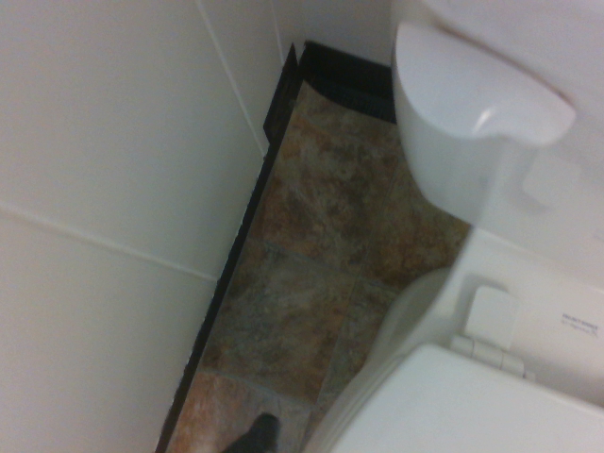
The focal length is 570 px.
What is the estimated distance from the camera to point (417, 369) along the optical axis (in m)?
0.42

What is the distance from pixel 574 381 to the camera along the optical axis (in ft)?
1.48

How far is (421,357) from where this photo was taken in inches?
16.68

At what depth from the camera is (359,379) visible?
472 mm

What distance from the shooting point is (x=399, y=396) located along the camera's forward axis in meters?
0.42

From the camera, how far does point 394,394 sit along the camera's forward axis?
41.8 cm
